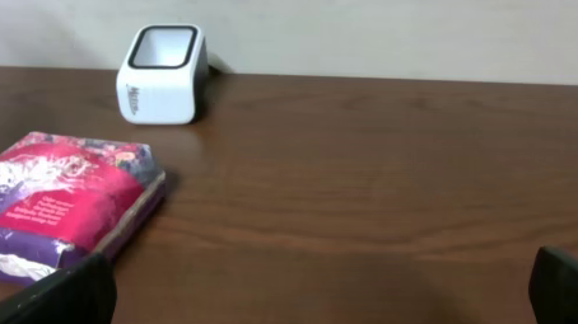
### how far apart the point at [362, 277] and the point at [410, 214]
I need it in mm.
83 millimetres.

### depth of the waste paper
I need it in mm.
I can't tell, because I don't see any waste paper.

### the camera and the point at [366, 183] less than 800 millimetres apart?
Yes.

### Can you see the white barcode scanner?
Yes.

